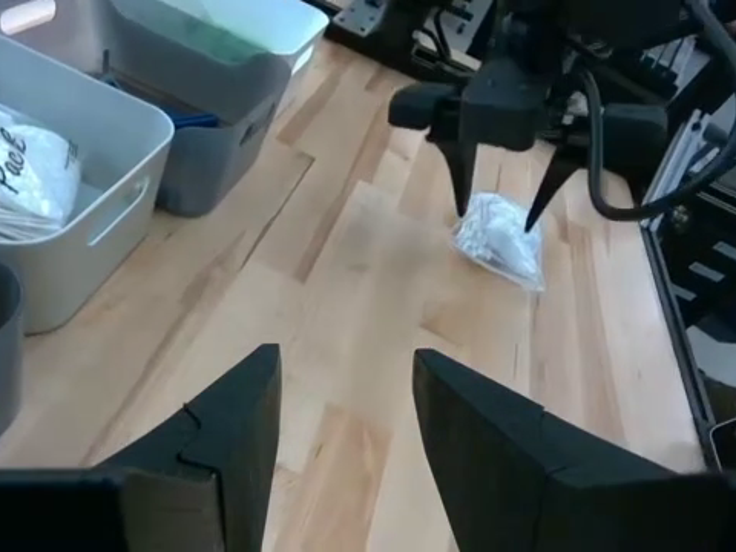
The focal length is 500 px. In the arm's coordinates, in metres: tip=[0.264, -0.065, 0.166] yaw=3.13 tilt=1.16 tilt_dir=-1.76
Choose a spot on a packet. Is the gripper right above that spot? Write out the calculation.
Packet: at (500, 244)
Going straight down, the gripper lands: below the picture
Gap right in the picture ~ 0.220 m
Gap up in the picture ~ 0.261 m
Picture right, in the arm's axes = (cos(yaw), sin(yaw)) = (cos(3.13), sin(3.13)) = (-1.000, 0.012)
Picture up, in the arm's axes = (-sin(yaw), cos(yaw)) = (-0.012, -1.000)
Move = gap right * picture right + gap up * picture up = 0.220 * (-1.000, 0.012) + 0.261 * (-0.012, -1.000) = (-0.223, -0.258) m
Target = tip + move = (0.264, -0.065) + (-0.223, -0.258) = (0.041, -0.323) m
Distance to move = sqrt((-0.223)**2 + (-0.258)**2) = 0.341 m
Lined up (within 0.02 m)? 0.341 >= 0.02, so no
